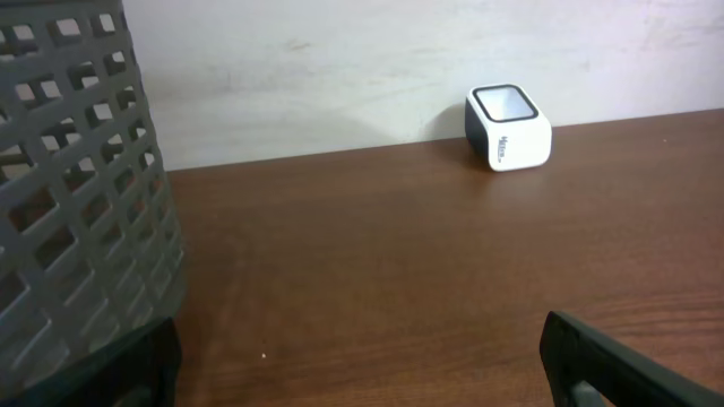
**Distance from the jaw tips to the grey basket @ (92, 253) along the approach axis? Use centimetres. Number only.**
10.4

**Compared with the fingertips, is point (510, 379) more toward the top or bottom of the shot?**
Bottom

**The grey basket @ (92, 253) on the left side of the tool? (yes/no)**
Yes

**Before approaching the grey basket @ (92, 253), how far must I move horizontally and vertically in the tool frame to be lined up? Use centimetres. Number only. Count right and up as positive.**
(-15.5, -4.5)

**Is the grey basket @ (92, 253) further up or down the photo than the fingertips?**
Up

